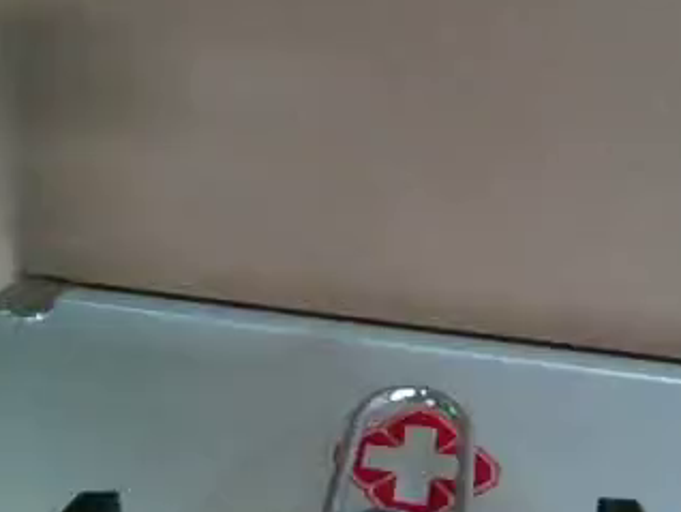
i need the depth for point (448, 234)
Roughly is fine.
21 centimetres

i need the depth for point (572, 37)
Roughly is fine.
18 centimetres

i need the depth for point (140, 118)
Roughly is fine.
21 centimetres

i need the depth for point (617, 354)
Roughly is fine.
22 centimetres

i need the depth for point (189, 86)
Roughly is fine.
20 centimetres

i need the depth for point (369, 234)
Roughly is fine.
22 centimetres

